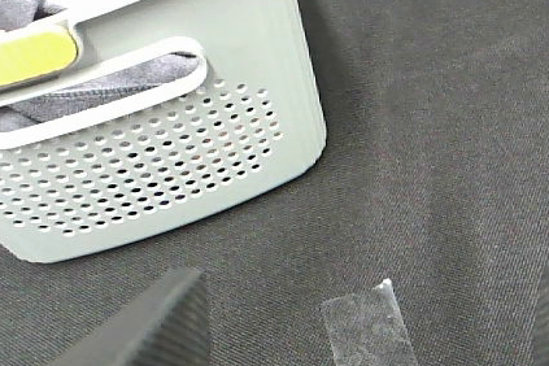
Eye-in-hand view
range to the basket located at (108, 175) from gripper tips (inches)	12
